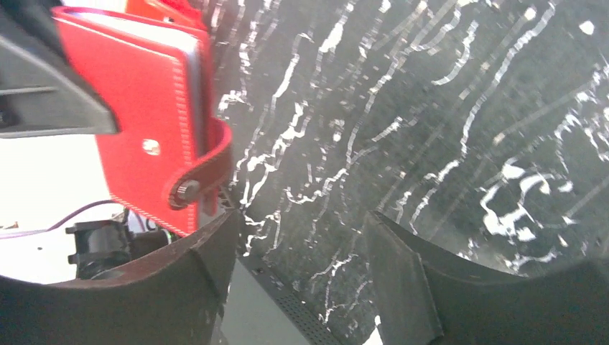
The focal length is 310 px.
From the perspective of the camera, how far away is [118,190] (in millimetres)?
185

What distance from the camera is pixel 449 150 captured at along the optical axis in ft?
0.63

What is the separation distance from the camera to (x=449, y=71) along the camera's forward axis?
192mm

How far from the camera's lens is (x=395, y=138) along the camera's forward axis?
0.724ft

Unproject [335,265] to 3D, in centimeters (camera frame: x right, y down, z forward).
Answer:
(2.5, 7.6, 26.4)

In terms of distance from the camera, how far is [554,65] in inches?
6.06

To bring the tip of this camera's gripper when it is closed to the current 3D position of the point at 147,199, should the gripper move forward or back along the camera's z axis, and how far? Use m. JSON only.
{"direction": "forward", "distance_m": 0.025}

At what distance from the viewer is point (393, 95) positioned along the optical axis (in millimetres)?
222

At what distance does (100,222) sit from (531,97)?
0.53m

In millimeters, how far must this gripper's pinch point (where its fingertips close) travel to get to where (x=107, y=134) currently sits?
107

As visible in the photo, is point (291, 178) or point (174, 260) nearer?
point (174, 260)

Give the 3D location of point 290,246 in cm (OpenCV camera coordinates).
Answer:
(-1.4, 7.0, 30.8)

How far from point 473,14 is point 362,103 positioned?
3.55 inches

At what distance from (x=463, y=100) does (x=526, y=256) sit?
0.09 metres

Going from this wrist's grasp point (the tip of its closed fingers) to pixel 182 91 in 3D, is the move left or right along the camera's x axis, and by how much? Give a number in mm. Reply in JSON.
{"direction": "left", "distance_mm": 47}

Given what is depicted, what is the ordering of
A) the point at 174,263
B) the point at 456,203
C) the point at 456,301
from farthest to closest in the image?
the point at 456,203 > the point at 174,263 > the point at 456,301

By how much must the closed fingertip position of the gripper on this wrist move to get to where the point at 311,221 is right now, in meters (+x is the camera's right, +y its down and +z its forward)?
(0.008, 0.023, 0.136)

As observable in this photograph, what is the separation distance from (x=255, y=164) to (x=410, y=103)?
195 millimetres

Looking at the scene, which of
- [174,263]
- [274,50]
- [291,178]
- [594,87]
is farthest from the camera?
[274,50]

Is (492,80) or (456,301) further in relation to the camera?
(492,80)

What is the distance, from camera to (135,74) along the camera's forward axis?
13.2cm

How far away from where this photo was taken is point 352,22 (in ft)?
0.82

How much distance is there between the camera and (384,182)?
227 mm

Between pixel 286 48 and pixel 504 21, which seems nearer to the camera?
pixel 504 21

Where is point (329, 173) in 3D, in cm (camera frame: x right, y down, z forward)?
(2.1, -0.2, 26.8)

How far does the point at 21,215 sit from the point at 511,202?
91.8 cm

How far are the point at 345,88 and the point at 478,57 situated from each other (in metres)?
0.10
